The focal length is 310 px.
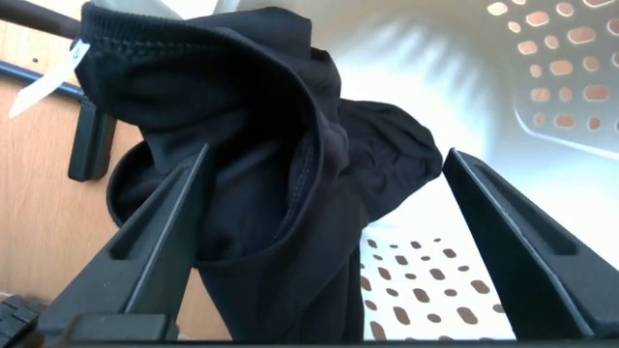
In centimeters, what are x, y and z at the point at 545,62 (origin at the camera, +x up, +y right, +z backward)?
(12.8, 27.9, -36.2)

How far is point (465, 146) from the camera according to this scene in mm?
466

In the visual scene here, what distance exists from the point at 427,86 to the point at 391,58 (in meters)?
0.066

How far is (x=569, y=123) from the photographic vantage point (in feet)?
1.180

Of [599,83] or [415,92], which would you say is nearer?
[599,83]

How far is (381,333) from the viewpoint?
0.282 meters

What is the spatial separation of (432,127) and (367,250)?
20.8cm

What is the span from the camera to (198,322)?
0.478 meters

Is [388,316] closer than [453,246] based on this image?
Yes

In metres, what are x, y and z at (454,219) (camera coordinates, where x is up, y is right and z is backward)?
(-0.071, 0.220, -0.467)

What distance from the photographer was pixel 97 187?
42.3cm

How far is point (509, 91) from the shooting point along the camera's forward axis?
1.372 feet

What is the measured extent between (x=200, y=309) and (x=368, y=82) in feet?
1.379

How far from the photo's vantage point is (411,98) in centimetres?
45.5

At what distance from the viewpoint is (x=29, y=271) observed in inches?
17.42

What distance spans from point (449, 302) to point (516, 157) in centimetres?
22.4

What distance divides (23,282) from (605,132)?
75.9 centimetres

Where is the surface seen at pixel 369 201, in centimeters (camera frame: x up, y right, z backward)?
(-4.1, 9.0, -44.7)

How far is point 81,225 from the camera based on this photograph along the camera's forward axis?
42.8cm

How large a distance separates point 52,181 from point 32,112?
0.090m

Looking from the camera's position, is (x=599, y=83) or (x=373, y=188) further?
(x=373, y=188)
